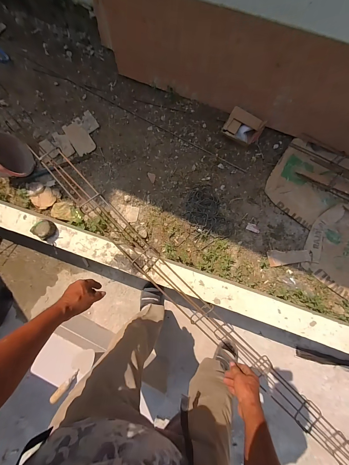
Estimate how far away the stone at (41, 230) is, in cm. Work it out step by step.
Edge pixels: (36, 236), (53, 222)
Physical span ≈ 9.0 cm
Apparent span = sqrt((53 - 36)^2 + (236 - 222)^2) = 22 px
Focal length ≈ 220 px
Distance = focal length * physical span / apparent span = 220 * 9.0 / 22 = 90.0 cm
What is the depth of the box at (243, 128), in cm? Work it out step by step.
Edge pixels: (228, 118), (259, 136)
Physical span ≈ 19.1 cm
Apparent span = sqrt((259 - 228)^2 + (136 - 118)^2) = 36 px
Distance = focal length * physical span / apparent span = 220 * 19.1 / 36 = 116.7 cm
